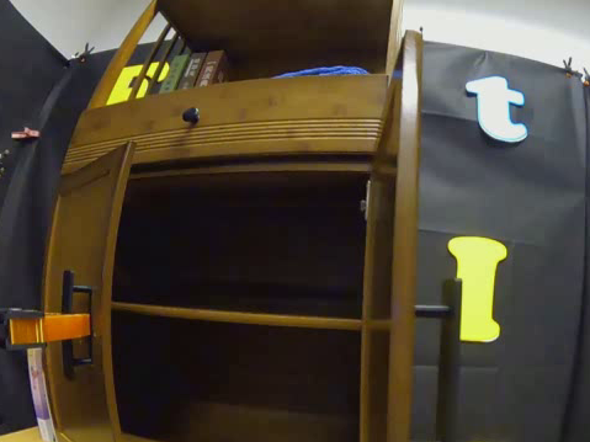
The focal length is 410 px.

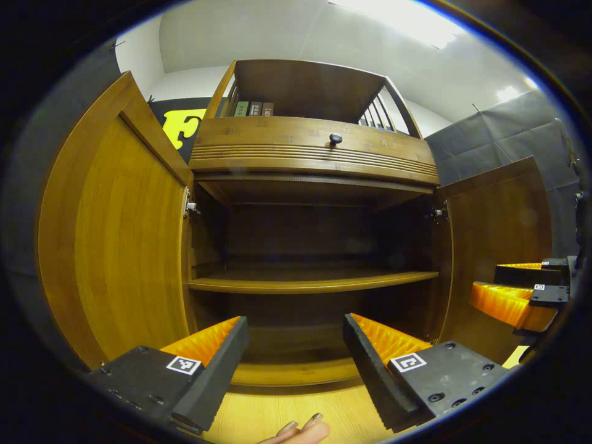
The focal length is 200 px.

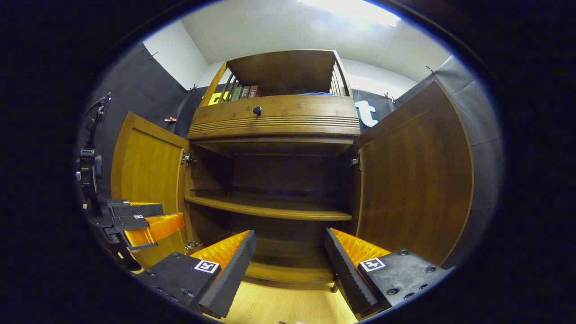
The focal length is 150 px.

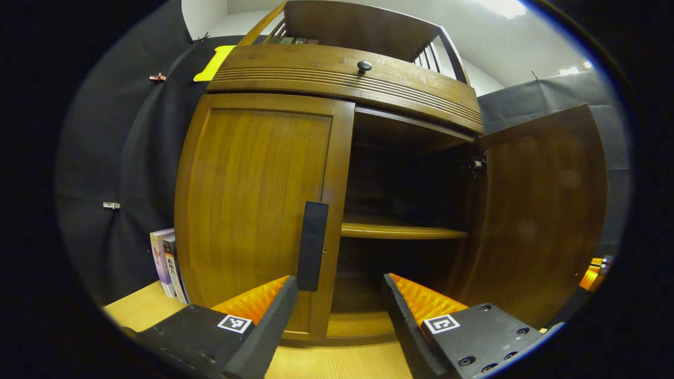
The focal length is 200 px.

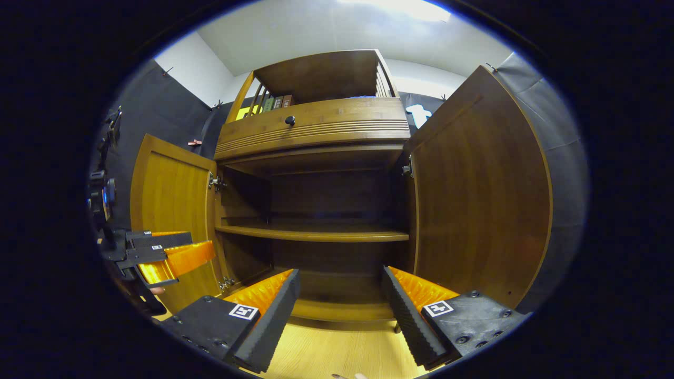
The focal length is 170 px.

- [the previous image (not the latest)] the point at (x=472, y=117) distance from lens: 0.31 m
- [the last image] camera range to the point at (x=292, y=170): 0.59 m
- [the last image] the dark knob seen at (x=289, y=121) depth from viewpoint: 0.37 m
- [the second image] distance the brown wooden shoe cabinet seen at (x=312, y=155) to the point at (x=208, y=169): 0.21 m
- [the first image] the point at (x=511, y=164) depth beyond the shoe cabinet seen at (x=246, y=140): 0.48 m
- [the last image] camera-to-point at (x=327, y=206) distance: 0.68 m
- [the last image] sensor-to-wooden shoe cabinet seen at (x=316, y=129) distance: 0.37 m
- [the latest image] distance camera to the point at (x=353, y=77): 0.62 m
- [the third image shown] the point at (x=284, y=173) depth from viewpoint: 0.68 m
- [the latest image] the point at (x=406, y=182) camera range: 0.37 m
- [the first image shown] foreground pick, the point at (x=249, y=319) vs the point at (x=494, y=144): the point at (x=249, y=319)
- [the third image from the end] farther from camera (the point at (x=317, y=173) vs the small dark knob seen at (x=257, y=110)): the point at (x=317, y=173)
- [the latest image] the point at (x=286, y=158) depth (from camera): 0.42 m
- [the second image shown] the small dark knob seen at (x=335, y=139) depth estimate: 0.36 m
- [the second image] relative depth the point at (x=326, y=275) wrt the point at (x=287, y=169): 0.11 m
